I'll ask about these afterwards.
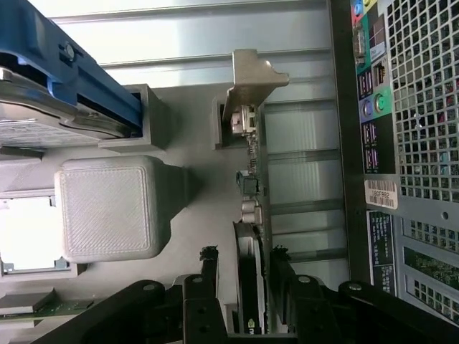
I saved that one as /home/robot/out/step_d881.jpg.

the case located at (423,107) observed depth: 143 millimetres
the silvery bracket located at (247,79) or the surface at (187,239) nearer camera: The silvery bracket located at (247,79)
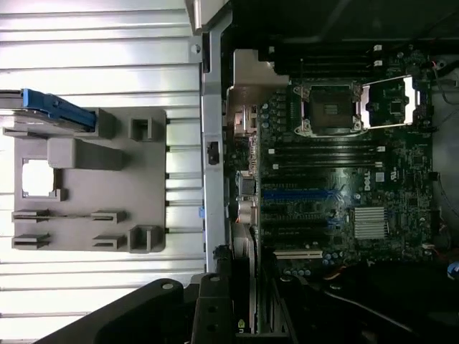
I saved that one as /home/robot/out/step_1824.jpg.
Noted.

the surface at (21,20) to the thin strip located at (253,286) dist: 510 millimetres
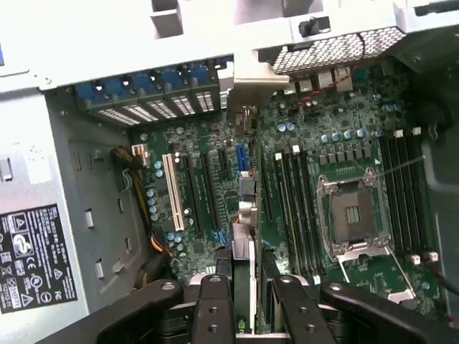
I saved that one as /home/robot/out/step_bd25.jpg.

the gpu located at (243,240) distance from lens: 145 millimetres
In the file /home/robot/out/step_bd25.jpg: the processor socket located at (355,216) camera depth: 326 millimetres
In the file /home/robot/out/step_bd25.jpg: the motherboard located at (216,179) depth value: 323 millimetres
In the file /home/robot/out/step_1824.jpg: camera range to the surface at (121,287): 412 millimetres
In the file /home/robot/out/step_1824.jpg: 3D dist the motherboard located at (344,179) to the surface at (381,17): 203 millimetres
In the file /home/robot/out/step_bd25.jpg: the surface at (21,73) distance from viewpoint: 173 millimetres
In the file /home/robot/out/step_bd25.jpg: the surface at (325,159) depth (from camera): 317 millimetres
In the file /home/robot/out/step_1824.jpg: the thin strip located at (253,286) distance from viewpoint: 132 millimetres
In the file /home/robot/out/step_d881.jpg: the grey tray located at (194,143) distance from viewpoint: 217 millimetres
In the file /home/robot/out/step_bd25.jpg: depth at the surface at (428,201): 327 millimetres
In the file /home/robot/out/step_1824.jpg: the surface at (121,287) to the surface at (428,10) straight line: 525 millimetres
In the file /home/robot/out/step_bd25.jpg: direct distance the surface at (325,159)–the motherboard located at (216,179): 125 millimetres
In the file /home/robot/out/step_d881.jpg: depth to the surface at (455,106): 123 millimetres
